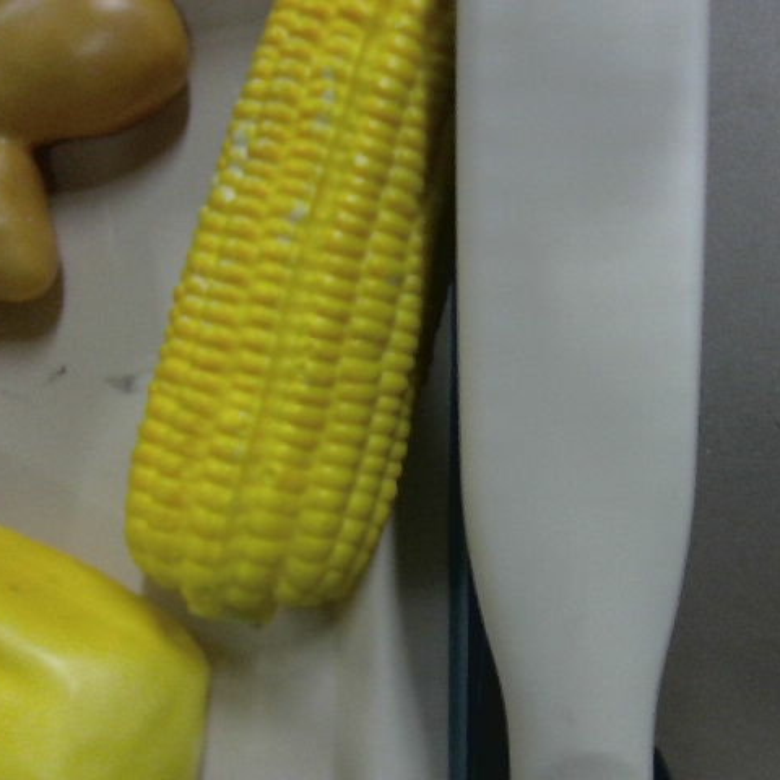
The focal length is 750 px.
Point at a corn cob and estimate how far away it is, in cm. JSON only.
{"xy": [290, 359], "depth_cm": 14.3}
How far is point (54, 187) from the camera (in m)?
0.203
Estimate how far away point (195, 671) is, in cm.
17.2
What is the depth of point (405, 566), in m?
0.180
